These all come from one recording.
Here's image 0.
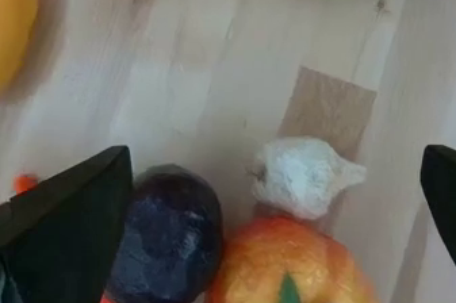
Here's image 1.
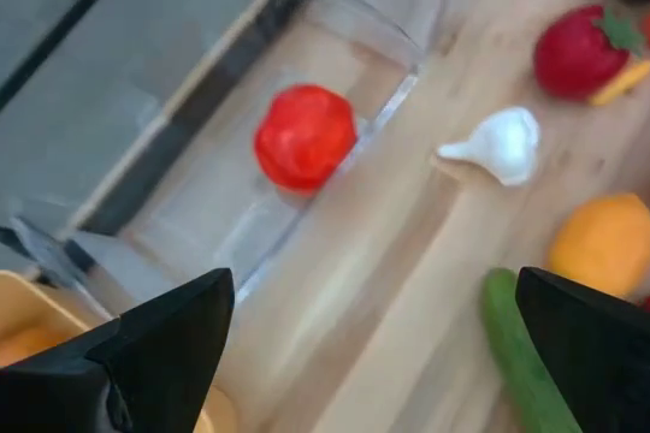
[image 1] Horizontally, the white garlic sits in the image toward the right.
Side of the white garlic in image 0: right.
